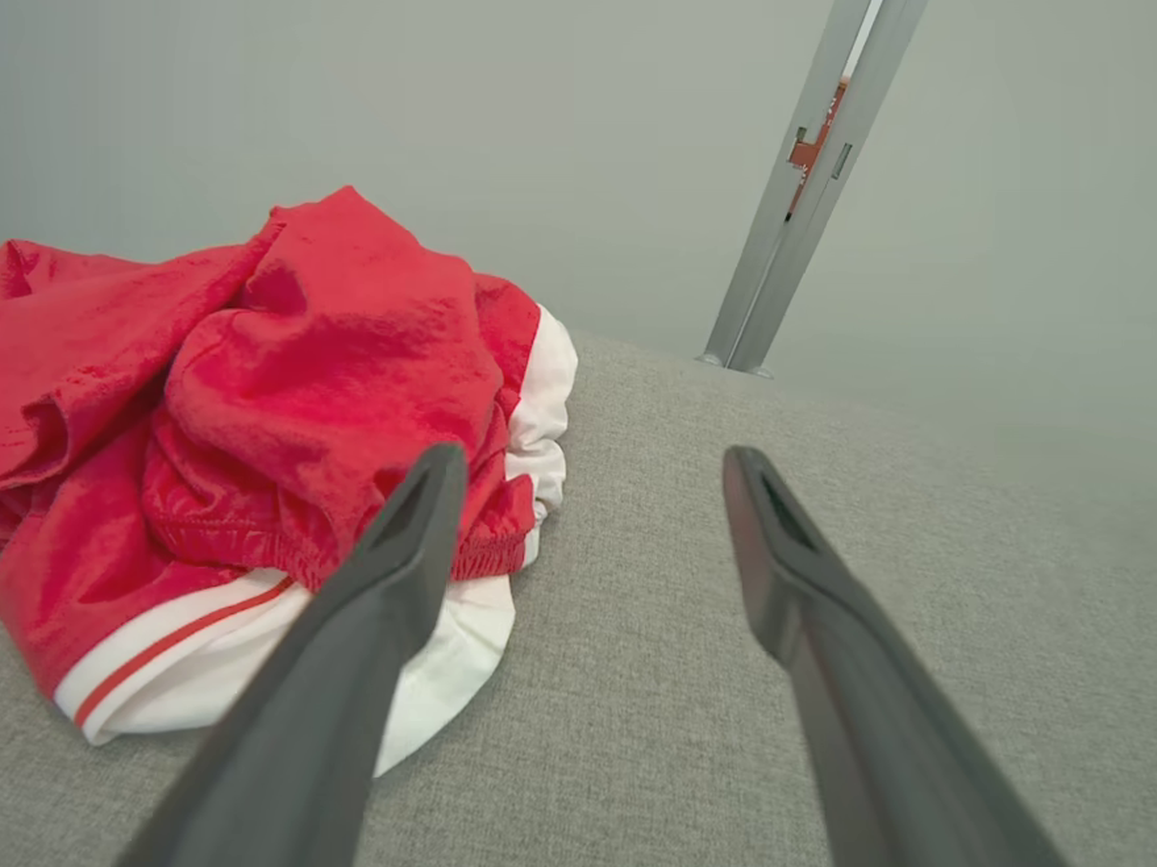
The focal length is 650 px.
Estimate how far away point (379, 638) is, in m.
0.074
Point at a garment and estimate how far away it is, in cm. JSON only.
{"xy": [155, 426], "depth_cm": 20.5}
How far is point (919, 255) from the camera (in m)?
0.683
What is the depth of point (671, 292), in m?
0.733
